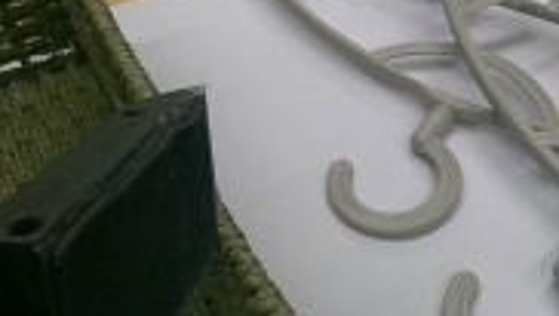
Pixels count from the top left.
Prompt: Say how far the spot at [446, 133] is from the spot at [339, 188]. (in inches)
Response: 2.6 inches

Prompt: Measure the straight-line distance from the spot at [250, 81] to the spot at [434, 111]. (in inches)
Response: 4.3 inches

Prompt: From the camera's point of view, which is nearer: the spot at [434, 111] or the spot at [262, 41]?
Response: the spot at [434, 111]

